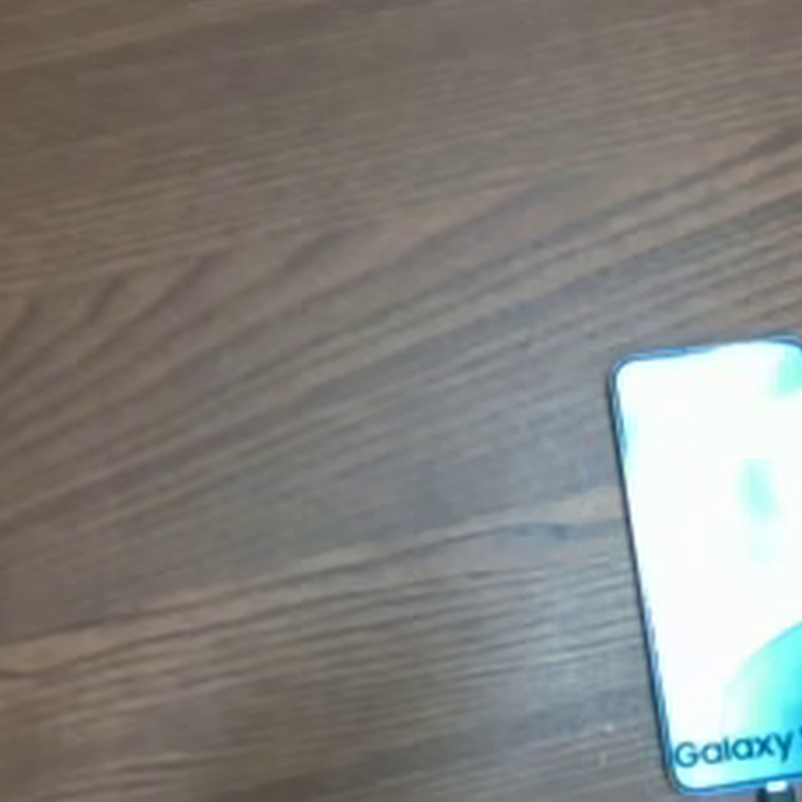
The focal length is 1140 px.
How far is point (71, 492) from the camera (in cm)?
40.6
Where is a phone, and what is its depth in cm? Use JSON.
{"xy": [716, 408], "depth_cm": 41.5}
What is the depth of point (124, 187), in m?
0.422
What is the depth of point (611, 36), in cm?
44.0
